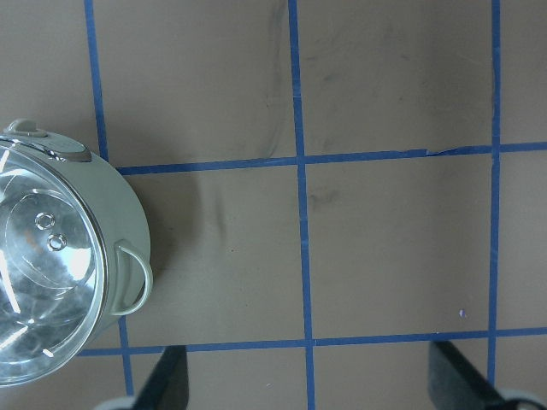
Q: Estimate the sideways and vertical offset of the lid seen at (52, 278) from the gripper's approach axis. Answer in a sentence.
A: To line the gripper up with the lid seen at (52, 278) in its own frame, it should move 0.266m left and 0.051m down.
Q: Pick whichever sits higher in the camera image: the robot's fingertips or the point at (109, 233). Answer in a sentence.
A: The point at (109, 233) is higher in the camera image.
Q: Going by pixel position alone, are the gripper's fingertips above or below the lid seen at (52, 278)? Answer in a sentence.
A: In the picture, the gripper's fingertips are below the lid seen at (52, 278).
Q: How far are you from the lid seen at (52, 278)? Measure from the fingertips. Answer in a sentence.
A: The lid seen at (52, 278) lies roughly 0.394m from the fingertips.
